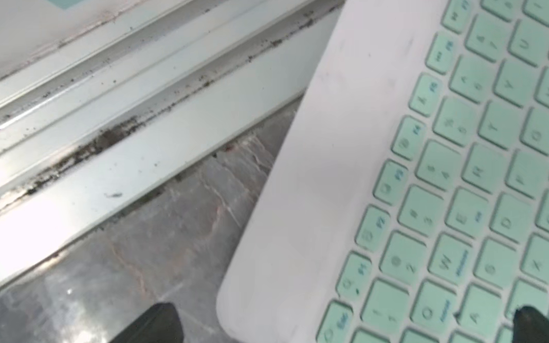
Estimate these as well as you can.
> Camera distance of the spot at (365, 321)?
[1] 0.124 m
[2] 0.059 m
1
> Is the aluminium rail at (59, 130) nearer the camera than the spot at (369, 51) is?
[1] Yes
[2] No
2
> What distance separates the mint green keypad at (511, 130) from the camera?
[1] 0.117 m
[2] 0.013 m
[3] 0.056 m
[4] 0.027 m
1
> how far apart the aluminium rail at (59, 130) and the mint green keypad at (511, 130)
[1] 0.020 m
[2] 0.086 m
[3] 0.178 m
[4] 0.041 m
3
